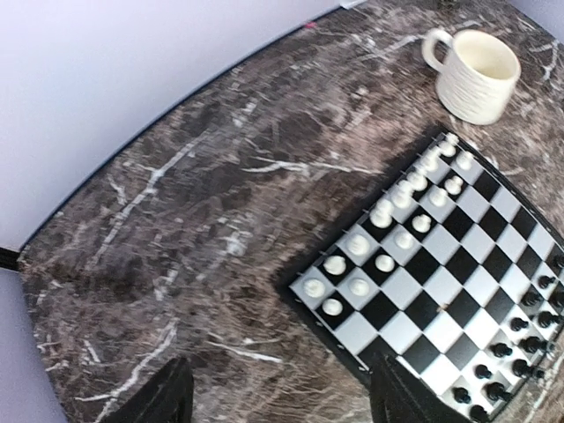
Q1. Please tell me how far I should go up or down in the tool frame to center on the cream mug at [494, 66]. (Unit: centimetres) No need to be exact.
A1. up by 14 cm

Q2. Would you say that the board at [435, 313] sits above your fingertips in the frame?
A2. yes

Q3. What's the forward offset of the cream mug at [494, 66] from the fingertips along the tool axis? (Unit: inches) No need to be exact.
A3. 11 in

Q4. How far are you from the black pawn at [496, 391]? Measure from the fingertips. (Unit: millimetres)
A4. 279 mm

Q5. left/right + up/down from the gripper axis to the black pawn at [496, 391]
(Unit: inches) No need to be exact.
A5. right by 9 in; down by 6 in

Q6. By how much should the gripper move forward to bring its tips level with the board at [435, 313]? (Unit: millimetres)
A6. 136 mm

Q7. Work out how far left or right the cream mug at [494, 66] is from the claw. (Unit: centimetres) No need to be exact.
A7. right by 28 cm

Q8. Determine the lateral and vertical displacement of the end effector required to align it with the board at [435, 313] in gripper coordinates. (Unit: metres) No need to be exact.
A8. right by 0.16 m; down by 0.11 m

